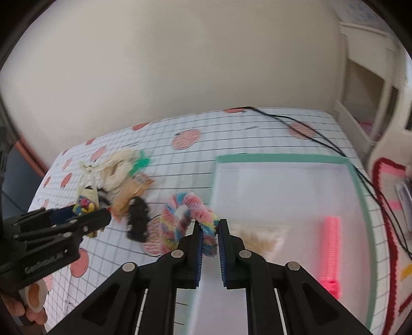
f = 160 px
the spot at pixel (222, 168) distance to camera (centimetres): 25.2
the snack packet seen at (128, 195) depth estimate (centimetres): 24.0
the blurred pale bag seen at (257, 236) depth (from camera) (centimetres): 15.8
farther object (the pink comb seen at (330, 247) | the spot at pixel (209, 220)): pink comb seen at (330, 247)
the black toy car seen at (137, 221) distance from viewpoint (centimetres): 20.5
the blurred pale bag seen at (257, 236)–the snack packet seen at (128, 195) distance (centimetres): 20.7
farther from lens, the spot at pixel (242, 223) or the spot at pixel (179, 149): spot at pixel (179, 149)
